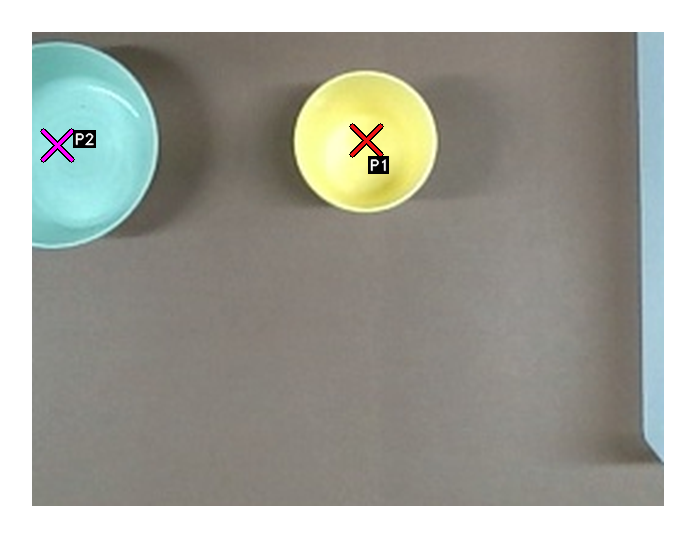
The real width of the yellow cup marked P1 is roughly 8.4 centimeters.
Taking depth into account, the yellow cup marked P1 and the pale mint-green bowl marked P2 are 19.3 centimeters apart.
